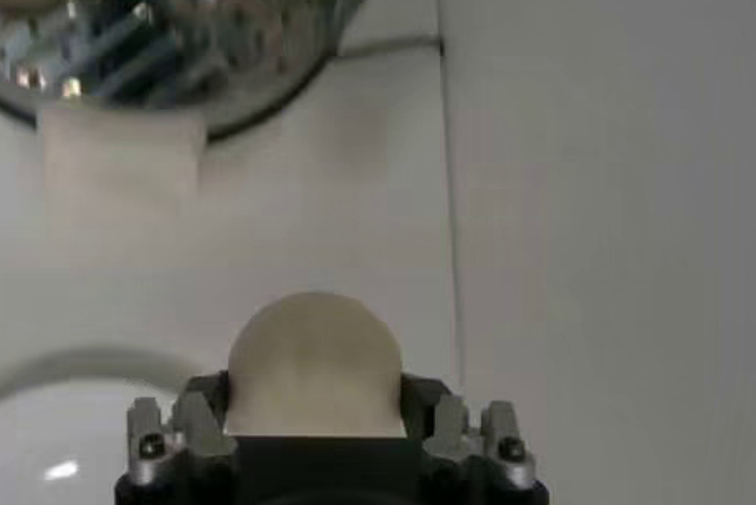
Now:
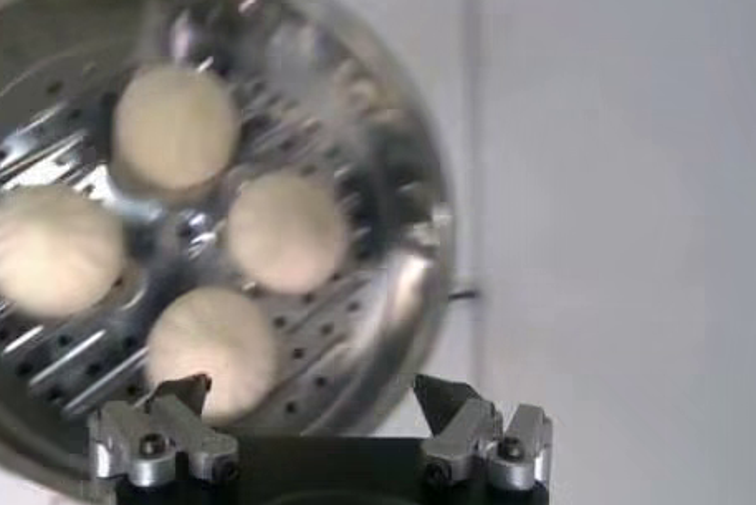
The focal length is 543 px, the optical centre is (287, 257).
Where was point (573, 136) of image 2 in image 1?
out of view
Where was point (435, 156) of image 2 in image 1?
out of view
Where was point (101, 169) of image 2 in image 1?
out of view
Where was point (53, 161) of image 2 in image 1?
out of view
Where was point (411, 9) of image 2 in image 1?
out of view
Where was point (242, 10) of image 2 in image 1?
out of view
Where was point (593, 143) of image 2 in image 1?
out of view
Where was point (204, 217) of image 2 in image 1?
out of view
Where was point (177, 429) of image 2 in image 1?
on the gripper
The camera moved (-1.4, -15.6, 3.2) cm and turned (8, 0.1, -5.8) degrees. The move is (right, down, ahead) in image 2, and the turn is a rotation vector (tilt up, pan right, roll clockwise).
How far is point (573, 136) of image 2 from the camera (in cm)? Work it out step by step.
Match in image 1: out of view, so can't triangulate
Depth ≈ 62.9 cm
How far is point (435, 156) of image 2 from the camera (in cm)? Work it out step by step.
Match in image 1: out of view, so can't triangulate
Depth ≈ 31.8 cm
